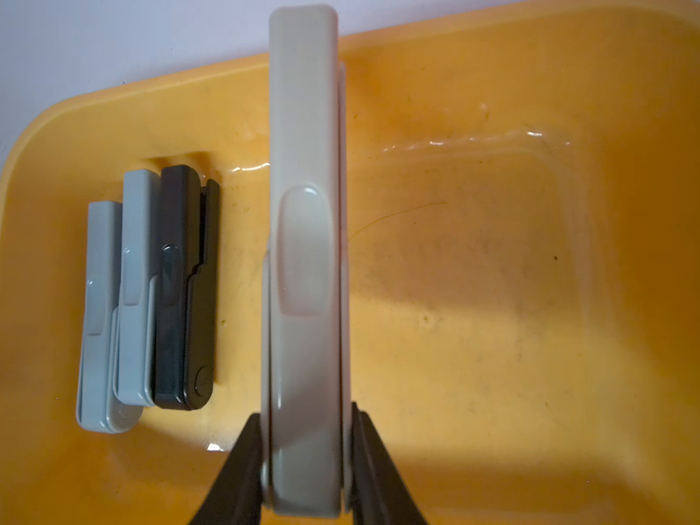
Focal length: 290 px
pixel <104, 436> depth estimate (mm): 191
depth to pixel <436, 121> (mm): 184
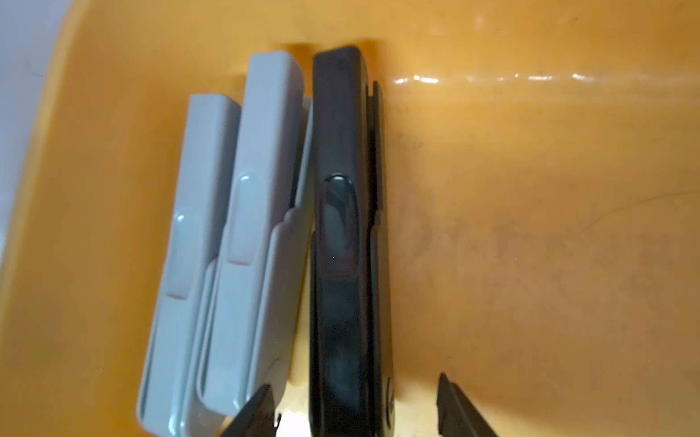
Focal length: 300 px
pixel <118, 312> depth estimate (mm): 134
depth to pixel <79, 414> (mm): 123
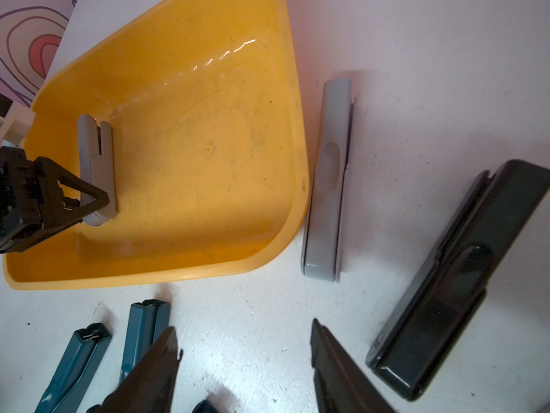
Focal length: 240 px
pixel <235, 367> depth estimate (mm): 205
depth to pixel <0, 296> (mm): 340
